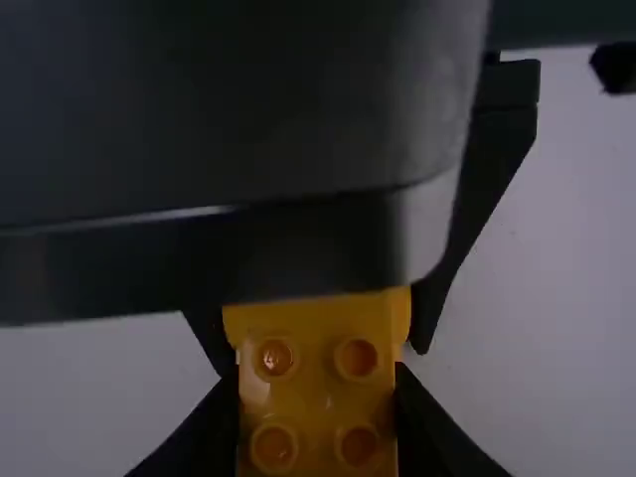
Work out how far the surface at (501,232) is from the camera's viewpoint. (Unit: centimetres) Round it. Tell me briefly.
15 cm.
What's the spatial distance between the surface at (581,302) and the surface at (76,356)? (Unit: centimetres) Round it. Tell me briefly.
approx 18 cm
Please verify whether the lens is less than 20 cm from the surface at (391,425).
yes
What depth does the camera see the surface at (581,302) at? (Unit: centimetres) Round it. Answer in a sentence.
It's 14 cm away.
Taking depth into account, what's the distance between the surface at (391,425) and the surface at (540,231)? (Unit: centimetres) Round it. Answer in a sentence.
My estimate is 11 cm.
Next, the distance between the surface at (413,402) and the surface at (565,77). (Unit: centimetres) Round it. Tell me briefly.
roughly 16 cm
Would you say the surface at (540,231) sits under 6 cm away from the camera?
no
